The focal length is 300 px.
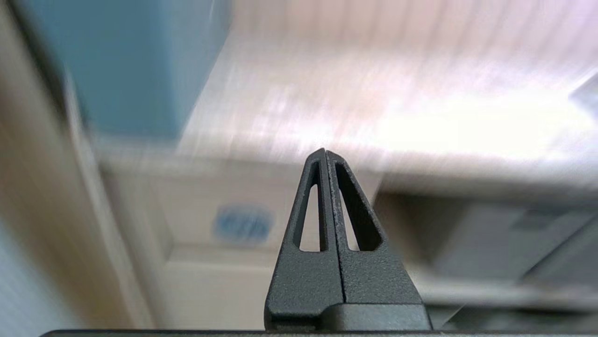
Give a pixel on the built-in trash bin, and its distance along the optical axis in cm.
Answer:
(219, 234), 55.2 cm

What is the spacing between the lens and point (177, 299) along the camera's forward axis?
0.689 metres

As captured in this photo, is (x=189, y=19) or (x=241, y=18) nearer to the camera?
(x=189, y=19)

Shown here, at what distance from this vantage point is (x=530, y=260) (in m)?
0.641

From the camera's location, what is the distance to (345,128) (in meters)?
0.402

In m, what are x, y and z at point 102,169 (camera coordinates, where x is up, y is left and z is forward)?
(0.003, 0.262, 0.407)

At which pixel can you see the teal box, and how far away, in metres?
(140, 65), 0.298 metres

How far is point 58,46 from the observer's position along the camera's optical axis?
0.940ft

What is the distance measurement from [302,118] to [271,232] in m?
0.233

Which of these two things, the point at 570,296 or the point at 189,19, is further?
the point at 570,296

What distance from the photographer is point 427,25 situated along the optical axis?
732mm

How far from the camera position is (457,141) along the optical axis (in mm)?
406

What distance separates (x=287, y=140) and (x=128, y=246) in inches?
13.44

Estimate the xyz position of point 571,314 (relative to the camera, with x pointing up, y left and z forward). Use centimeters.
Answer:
(-37.5, -71.7, 78.7)

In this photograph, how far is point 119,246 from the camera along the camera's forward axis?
477 mm

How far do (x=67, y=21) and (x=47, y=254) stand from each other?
31.8 centimetres

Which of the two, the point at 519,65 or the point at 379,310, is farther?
the point at 519,65

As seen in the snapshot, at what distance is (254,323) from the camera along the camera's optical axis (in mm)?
762

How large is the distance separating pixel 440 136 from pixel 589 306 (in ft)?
2.239
